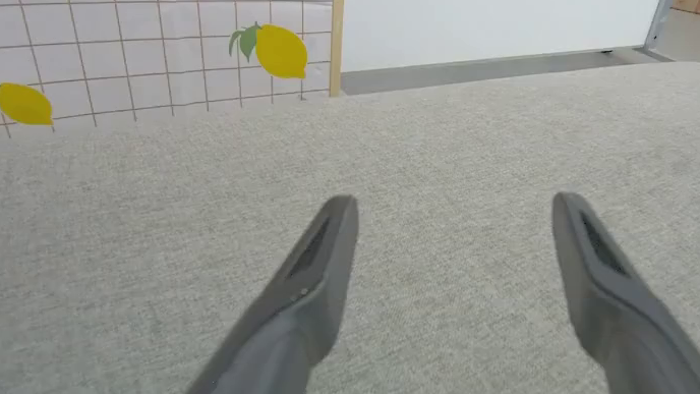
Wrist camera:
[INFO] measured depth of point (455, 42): 113.4 cm
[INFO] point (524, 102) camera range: 32.3 cm
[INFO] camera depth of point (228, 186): 21.9 cm
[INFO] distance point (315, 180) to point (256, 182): 2.5 cm
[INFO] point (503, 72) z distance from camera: 124.6 cm
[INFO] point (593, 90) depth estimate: 35.5 cm
